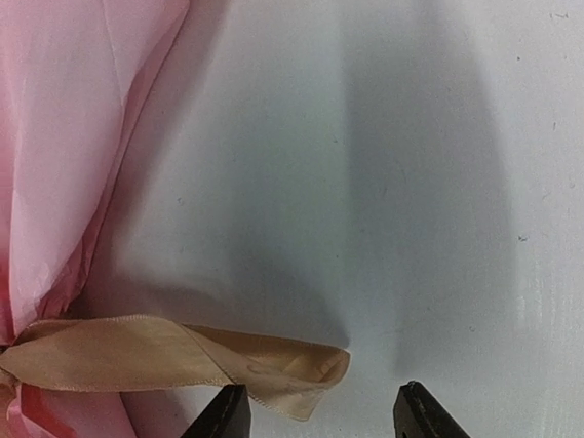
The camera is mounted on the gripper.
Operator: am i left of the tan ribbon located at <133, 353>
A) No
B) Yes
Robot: A
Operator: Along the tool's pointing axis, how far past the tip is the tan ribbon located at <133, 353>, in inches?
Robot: 0.6 in
